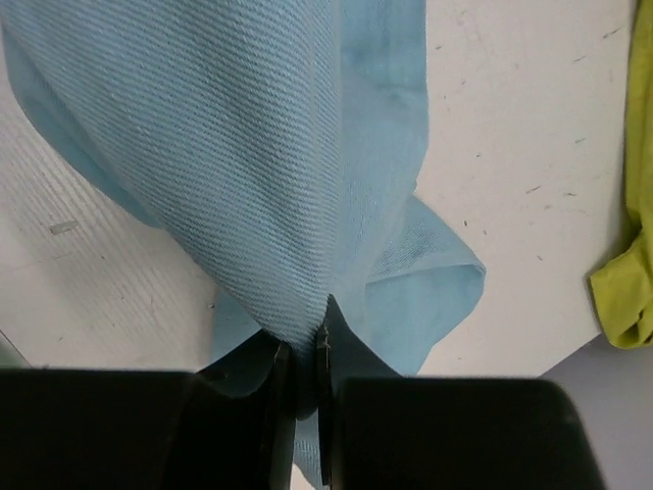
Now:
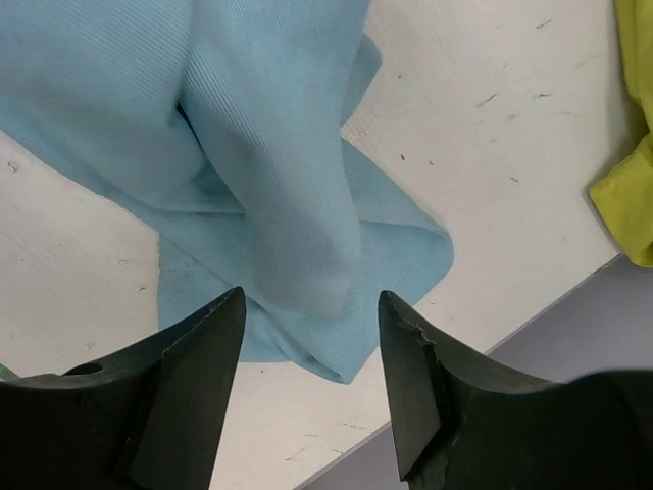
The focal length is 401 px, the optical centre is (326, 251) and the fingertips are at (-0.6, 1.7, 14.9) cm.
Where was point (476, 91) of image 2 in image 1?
[528, 180]
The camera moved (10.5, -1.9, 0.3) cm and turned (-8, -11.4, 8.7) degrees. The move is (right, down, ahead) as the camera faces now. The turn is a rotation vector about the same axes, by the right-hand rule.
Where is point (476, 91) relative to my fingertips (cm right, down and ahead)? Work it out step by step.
Match in image 1: (528, 180)
Lens distortion: small
Corrected for the turn = (528, 180) rotated by (8, 11.4, -8.7) degrees = (632, 64)
Shift in x = 632 - 476 = 156 px
Pixels from centre = 632 - 326 = 306 px
Depth = (focal length × move right - pixels from centre × move ahead) / shift = (401 × 10.5 - 306 × 0.3) / 156 = (4210.5 - 91.8) / 156 = 4118.7 / 156 = 26.4 cm
Right of the camera = (x - centre x) × depth / focal length = (476 - 326) × 26.4 / 401 = 9.9 cm
Down from the camera = (y - centre y) × depth / focal length = (91 - 251) × 26.4 / 401 = -10.5 cm
From the fingertips = (right, down, depth) - fingertips = (9.9, -10.5, 26.4) - (-0.6, 1.7, 14.9) = (10.5, -12.2, 11.5) cm
Would the fingertips close on that exact spot? no
